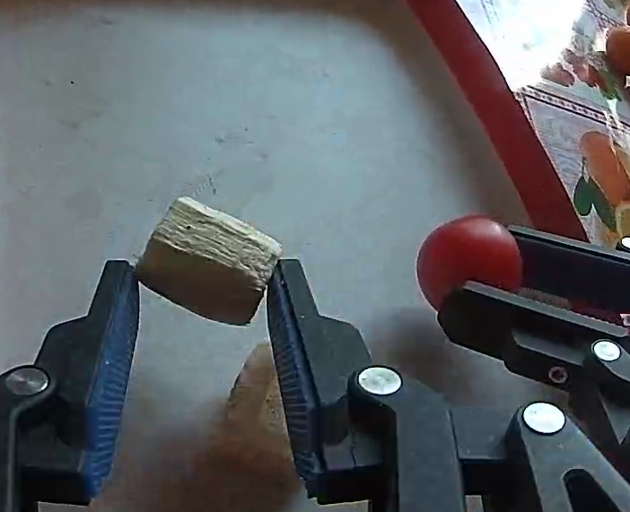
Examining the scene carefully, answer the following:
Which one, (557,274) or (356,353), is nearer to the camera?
(356,353)

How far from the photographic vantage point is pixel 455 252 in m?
0.157

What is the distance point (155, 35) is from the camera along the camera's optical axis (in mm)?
186

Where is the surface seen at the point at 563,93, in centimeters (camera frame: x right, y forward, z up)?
(14.5, 28.4, 8.3)

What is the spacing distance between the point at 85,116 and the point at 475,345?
0.138 meters

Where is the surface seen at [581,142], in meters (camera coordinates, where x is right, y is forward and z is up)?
(0.145, 0.268, 0.052)

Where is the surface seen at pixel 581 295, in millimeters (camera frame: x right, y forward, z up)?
(86, 164, -16)

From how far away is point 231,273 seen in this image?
0.114 m

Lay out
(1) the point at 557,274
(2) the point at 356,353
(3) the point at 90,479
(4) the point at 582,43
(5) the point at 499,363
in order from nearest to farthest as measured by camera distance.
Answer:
(3) the point at 90,479 < (2) the point at 356,353 < (1) the point at 557,274 < (5) the point at 499,363 < (4) the point at 582,43

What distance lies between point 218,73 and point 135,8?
4.3 cm

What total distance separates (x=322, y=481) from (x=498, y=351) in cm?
8.4

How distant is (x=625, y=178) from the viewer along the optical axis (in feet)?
0.889

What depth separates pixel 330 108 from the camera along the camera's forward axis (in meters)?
0.204

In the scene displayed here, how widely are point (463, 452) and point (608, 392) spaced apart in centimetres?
5.6

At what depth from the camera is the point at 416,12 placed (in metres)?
0.240

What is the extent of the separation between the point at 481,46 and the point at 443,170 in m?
0.057

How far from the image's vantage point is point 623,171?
0.897 ft

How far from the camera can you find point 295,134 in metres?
0.192

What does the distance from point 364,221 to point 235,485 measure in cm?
9.6

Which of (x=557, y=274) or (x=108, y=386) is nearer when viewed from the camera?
(x=108, y=386)

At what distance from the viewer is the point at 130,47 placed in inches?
7.07

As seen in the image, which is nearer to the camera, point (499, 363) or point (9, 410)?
point (9, 410)

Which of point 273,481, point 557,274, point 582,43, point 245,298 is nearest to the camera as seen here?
point 245,298
